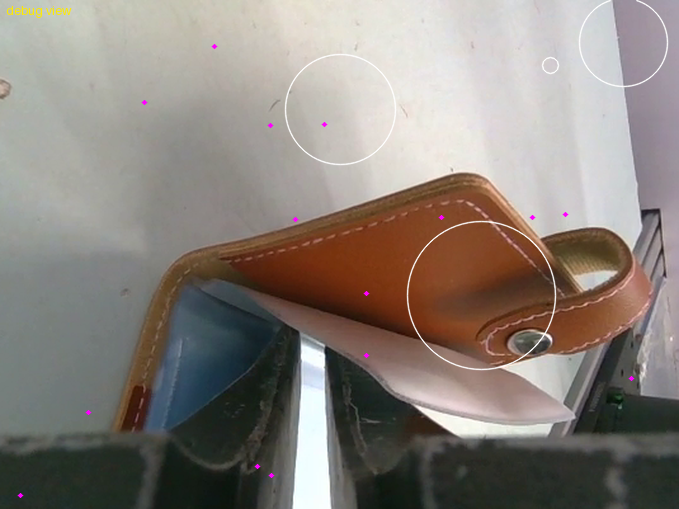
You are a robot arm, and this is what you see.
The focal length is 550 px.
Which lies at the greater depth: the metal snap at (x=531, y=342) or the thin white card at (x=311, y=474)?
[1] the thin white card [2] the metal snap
[1]
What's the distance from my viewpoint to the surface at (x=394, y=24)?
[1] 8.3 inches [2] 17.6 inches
[1]
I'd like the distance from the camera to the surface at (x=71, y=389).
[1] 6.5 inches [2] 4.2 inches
[2]
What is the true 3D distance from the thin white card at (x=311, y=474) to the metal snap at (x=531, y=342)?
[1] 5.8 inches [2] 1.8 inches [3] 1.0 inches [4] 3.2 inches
[4]
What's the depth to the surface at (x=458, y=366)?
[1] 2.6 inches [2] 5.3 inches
[2]
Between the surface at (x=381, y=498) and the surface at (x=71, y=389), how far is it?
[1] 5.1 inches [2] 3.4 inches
[2]
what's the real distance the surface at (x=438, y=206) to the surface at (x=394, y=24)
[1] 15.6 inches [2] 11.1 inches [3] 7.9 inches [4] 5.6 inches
[4]
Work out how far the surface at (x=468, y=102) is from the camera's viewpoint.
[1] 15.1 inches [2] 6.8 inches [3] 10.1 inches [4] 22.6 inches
[3]
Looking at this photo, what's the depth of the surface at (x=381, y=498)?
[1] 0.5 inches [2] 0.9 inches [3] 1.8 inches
[3]
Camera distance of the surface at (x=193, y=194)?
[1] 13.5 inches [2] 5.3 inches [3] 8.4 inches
[2]
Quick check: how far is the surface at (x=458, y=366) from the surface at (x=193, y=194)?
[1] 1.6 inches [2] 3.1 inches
[2]
